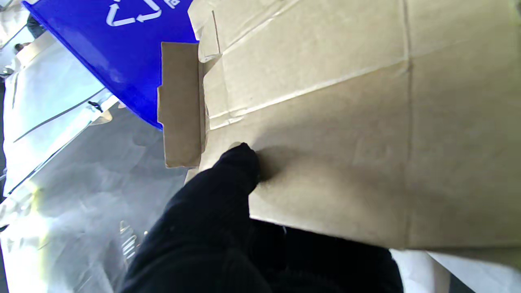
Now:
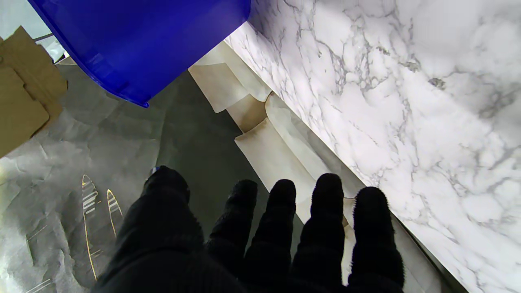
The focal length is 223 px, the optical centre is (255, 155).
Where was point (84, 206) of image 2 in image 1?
[125, 252]
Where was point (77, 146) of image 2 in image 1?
[113, 195]
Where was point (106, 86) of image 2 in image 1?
[143, 116]
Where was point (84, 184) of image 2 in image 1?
[122, 230]
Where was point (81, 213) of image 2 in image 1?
[122, 258]
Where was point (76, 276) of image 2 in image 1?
out of view
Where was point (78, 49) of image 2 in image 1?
[118, 87]
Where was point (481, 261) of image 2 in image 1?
out of view
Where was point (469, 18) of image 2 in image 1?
out of view
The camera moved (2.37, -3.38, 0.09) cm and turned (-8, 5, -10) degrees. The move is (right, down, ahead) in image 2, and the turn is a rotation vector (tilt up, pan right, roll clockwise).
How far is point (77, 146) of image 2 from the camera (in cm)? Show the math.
Match in image 1: (113, 195)
Lens distortion: small
Without the rotation = (113, 195) rotated by (8, -5, 10) degrees = (83, 137)
Shift in y = 137 − 146 = -9 px, too small to triangulate
Depth ≈ 82.1 cm
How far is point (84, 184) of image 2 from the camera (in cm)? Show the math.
Match in image 1: (122, 230)
Lens distortion: small
Without the rotation = (122, 230) rotated by (8, -5, 10) degrees = (90, 174)
Shift in y = 174 − 184 = -10 px
Pixels from centre = 174 − 155 = 19 px
Depth = (focal length × move down − pixels from centre × move ahead) / shift = (223 × (-3.38) − 19 × 0.09) / (-10) = (-753.74 − 1.71) / (-10) = -755.45 / (-10) = 75.5 cm
